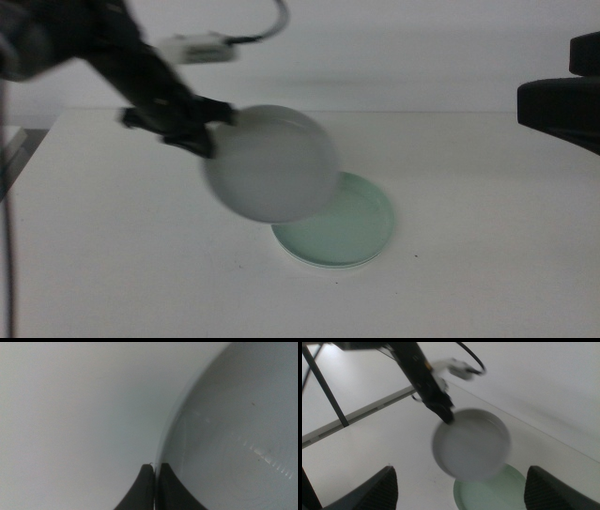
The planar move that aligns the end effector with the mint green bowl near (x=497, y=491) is 105 mm to the right and 257 mm down.
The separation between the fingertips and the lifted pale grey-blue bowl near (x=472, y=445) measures 320 mm.
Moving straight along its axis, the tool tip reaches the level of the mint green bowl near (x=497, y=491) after 327 mm.
